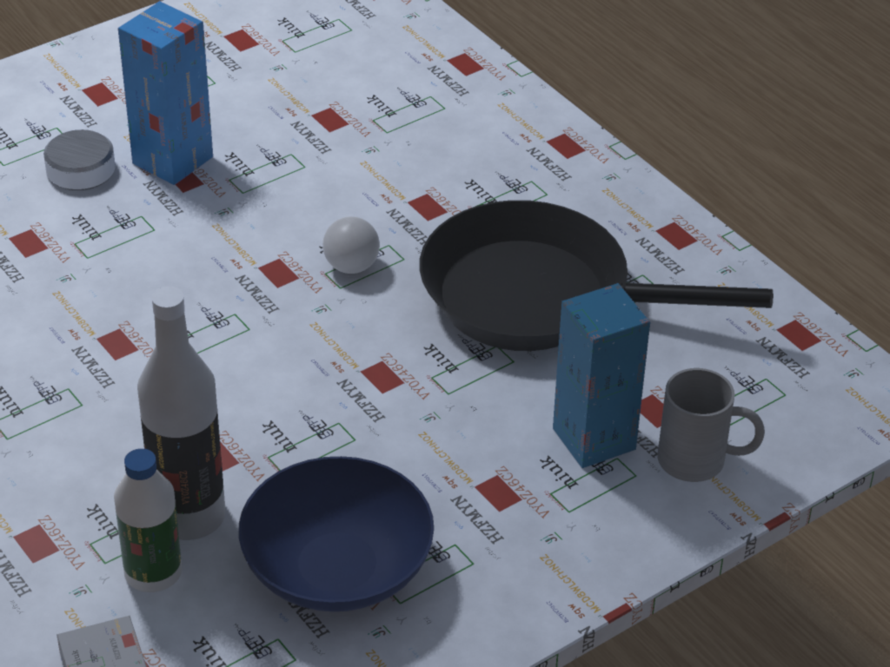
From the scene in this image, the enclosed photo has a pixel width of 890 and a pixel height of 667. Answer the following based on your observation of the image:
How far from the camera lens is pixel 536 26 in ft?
14.291

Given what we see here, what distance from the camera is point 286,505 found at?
2148 millimetres

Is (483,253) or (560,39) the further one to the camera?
(560,39)

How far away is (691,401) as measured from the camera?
223.1 cm

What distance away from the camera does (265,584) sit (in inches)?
80.31

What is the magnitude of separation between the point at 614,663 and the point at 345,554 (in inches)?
43.01

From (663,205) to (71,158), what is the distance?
0.726m

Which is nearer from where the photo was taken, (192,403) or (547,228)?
(192,403)

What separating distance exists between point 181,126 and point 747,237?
5.244 feet

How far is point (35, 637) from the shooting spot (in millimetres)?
2047

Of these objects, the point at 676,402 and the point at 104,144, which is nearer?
the point at 676,402

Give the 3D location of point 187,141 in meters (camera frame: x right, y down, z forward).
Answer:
(-0.315, -0.234, 2.553)

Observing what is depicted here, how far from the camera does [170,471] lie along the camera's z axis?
2.075 m

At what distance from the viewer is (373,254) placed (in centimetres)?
242.4

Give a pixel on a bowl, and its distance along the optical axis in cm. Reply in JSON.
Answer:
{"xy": [335, 532], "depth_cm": 214.9}

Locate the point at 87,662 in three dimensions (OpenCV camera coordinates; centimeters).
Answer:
(-34.0, 31.3, 198.7)

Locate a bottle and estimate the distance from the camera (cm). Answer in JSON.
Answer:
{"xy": [147, 525], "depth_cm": 202.5}

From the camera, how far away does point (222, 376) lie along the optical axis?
232.2 centimetres

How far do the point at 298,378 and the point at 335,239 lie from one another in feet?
0.610
